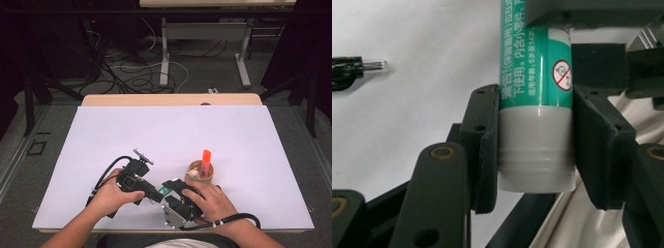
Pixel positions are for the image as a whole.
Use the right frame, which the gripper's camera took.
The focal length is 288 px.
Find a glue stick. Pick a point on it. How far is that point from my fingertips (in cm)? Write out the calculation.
Where the fingertips would meet: pixel (539, 111), depth ~ 11.2 cm
Glue stick: pixel (536, 48), depth ~ 8.8 cm
Forward = object depth - fingertip depth = 8.8 - 11.2 = -2.4 cm
Right of the fingertips ~ -0.3 cm
Down from the fingertips ~ -2.0 cm
Straight-line distance = sqrt(forward**2 + right**2 + down**2) = sqrt((-2.4)**2 + (-0.3)**2 + (-2.0)**2) = 3.1 cm
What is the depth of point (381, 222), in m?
0.065
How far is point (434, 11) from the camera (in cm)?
16.6
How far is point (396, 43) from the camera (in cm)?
15.5
